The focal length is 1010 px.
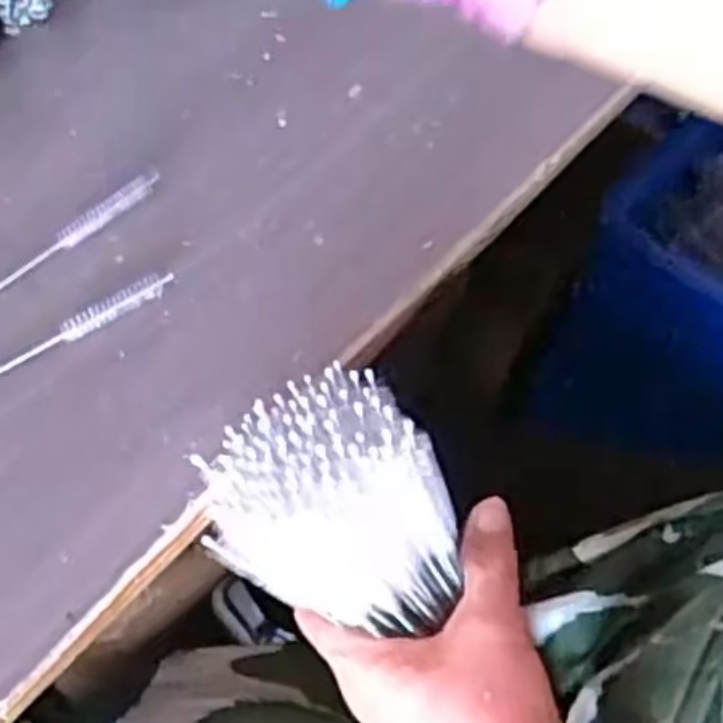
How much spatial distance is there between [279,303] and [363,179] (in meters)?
0.082

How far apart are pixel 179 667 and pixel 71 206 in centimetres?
23.0

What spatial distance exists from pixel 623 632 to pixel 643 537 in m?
0.044

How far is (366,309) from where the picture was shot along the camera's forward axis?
44.9 centimetres

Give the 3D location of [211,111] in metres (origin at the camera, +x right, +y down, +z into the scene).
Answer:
(-0.078, -0.126, 0.511)

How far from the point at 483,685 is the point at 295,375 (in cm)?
14.6

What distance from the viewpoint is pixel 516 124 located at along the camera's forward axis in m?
0.513

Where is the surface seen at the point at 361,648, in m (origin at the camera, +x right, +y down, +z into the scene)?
(-0.001, 0.109, 0.382)

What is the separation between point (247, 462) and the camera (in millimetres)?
373

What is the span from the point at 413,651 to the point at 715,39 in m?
0.223

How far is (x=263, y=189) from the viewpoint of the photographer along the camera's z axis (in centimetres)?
48.2

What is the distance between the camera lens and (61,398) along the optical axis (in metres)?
0.408

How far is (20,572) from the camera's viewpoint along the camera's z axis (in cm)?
36.4

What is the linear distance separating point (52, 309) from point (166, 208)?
0.078 meters

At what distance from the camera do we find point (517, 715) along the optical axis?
13.73 inches

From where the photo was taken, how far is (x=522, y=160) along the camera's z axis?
1.661 ft

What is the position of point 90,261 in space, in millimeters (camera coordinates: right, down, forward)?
(-124, -45, 448)

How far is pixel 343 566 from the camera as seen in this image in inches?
14.13
